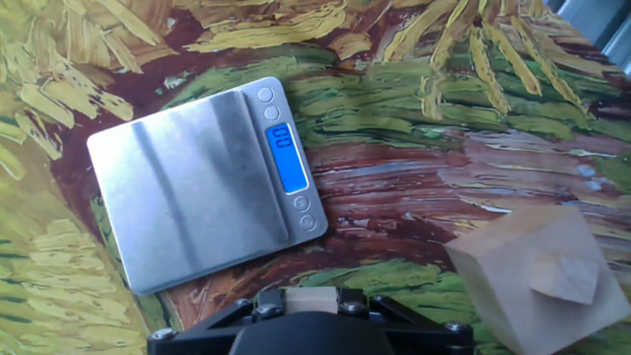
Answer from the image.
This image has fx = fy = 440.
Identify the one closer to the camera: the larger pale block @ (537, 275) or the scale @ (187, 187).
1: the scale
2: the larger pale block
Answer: 2
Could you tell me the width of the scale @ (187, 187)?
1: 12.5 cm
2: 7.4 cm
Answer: 1
